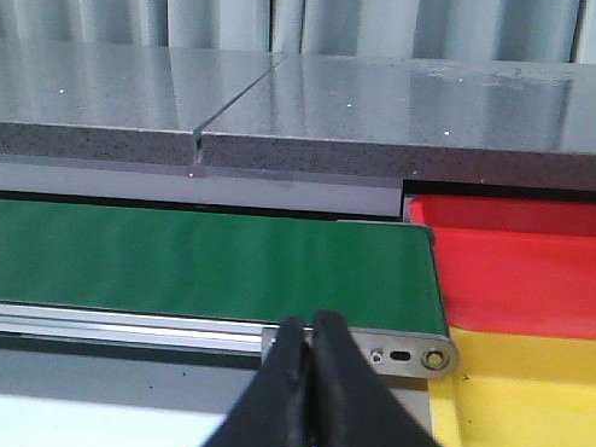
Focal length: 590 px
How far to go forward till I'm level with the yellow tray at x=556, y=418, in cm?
around 20.6 cm
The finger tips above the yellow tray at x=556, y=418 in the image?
yes
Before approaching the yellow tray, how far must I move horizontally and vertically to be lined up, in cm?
15.3 cm to the right / 18.9 cm down
